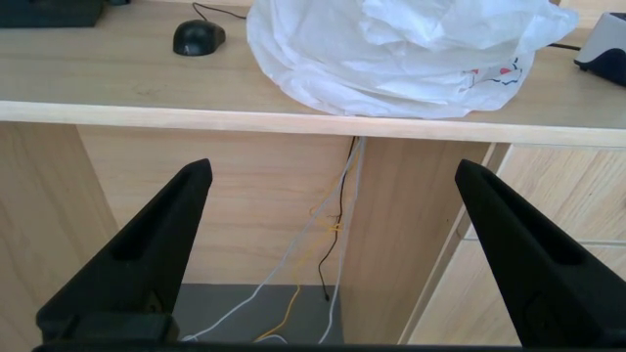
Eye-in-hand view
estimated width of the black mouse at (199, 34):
6.6 cm.
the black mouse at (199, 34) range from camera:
37.8 cm.
